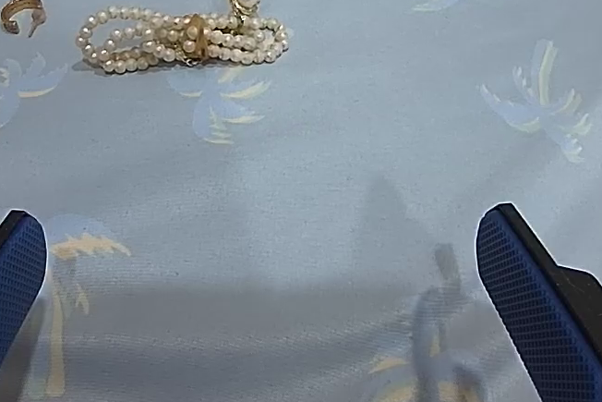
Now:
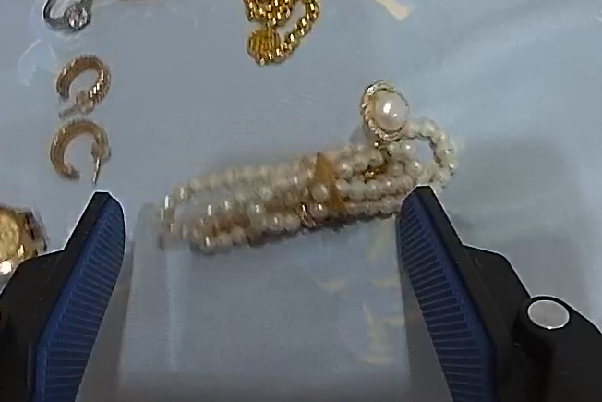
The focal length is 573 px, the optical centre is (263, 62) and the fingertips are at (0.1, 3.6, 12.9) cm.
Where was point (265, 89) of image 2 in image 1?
out of view
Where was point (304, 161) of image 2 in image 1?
[183, 17]
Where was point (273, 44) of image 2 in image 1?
out of view
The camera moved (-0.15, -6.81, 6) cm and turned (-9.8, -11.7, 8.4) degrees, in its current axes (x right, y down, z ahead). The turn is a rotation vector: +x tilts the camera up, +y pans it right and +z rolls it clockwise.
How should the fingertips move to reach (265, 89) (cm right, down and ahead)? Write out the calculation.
In image 1: out of view, so can't triangulate
Depth ~ 15.4 cm
Right of the camera = (x - centre x) * depth / focal length = (265 - 263) * 15.4 / 573 = 0.1 cm
Down from the camera = (y - centre y) * depth / focal length = (89 - 62) * 15.4 / 573 = 0.7 cm
Offset = (right, down, depth) - fingertips = (0.1, 0.7, 15.4) - (0.1, 3.6, 12.9) = (0.0, -2.9, 2.5) cm
Would closing now pinch that exact spot? no
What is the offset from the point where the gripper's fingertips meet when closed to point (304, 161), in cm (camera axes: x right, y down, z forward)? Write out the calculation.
In image 1: (183, 17)
Lens distortion: small
With the camera's turn undone = (183, 17) rotated by (9.8, 11.7, -8.4) degrees = (287, -79)
Parallax in y = -79 - 161 = -240 px
Pixels from centre = -79 - 62 = -141 px
Depth = (focal length * move down - pixels from centre * move ahead) / parallax = (573 * (-6.81) - (-141) * 6) / (-240) = (-3902.13 - (-846)) / (-240) = -3056.13 / (-240) = 12.7 cm
Right of the camera = (x - centre x) * depth / focal length = (304 - 263) * 12.7 / 573 = 0.9 cm
Down from the camera = (y - centre y) * depth / focal length = (161 - 62) * 12.7 / 573 = 2.2 cm
Offset = (right, down, depth) - fingertips = (0.9, 2.2, 12.7) - (0.1, 3.6, 12.9) = (0.8, -1.4, -0.2) cm
Would closing now pinch that exact spot? maybe
